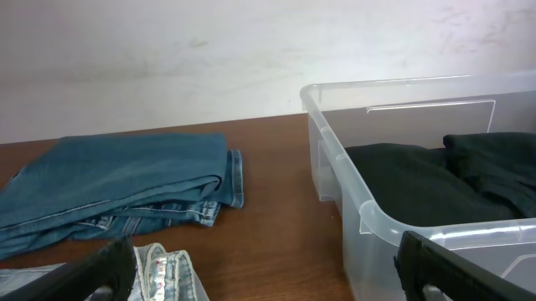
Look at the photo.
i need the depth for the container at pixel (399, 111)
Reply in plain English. Around 39.1cm.
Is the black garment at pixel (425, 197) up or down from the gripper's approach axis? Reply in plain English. You'd move down.
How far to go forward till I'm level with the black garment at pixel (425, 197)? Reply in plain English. Around 15.6cm forward.
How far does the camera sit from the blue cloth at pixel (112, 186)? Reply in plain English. Looks like 33.2cm.
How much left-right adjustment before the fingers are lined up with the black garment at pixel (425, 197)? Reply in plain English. Approximately 15.9cm right.
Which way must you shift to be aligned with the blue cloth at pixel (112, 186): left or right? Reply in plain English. Confirmed: left.
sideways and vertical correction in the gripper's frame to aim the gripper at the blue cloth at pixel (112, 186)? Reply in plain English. Shift 19.2cm left and 11.3cm down.
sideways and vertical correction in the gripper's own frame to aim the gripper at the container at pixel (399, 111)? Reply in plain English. Move the gripper 18.7cm right and 4.8cm down.
